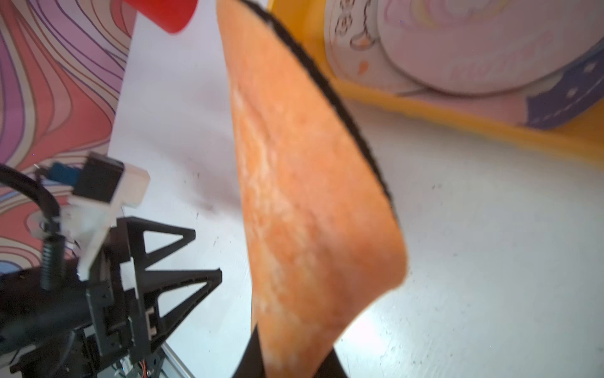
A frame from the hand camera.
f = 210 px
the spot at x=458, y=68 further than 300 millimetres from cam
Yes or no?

No

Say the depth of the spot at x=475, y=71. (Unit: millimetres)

196 millimetres

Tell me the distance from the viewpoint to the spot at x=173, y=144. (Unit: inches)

15 inches

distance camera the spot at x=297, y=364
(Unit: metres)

0.06 metres

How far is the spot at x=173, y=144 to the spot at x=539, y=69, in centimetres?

48 centimetres

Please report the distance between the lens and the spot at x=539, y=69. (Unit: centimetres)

18 centimetres

